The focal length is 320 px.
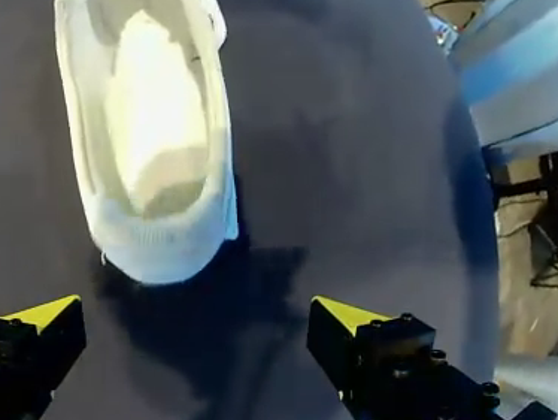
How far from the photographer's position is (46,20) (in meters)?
0.182

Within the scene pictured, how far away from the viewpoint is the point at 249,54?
0.749ft

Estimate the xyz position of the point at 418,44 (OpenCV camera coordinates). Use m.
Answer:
(0.161, -0.167, 0.283)

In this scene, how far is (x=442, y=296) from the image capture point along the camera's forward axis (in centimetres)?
26.5

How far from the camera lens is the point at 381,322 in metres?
0.083

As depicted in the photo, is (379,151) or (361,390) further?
(379,151)

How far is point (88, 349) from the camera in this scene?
7.16 inches

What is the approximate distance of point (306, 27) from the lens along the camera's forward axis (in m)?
0.245

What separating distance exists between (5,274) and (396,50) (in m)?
0.397

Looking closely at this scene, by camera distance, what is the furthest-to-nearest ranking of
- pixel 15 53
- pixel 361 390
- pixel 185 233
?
pixel 15 53 > pixel 185 233 > pixel 361 390

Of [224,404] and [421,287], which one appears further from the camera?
[421,287]

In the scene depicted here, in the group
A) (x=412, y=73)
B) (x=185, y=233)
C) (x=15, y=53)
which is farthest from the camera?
(x=412, y=73)

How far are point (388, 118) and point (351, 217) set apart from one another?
0.310ft

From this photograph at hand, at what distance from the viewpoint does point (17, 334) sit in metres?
0.054

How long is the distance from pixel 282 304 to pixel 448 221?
17.4cm

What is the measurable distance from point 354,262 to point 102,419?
0.233m

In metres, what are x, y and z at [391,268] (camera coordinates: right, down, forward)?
(0.095, 0.048, 0.249)

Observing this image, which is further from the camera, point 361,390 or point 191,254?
point 191,254

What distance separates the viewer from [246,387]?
21.3 centimetres

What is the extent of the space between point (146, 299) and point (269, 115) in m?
0.159

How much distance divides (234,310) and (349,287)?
8.9cm

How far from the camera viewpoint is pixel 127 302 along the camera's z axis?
0.193m

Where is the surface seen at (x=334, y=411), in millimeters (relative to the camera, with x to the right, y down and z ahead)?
(60, 173, 233)
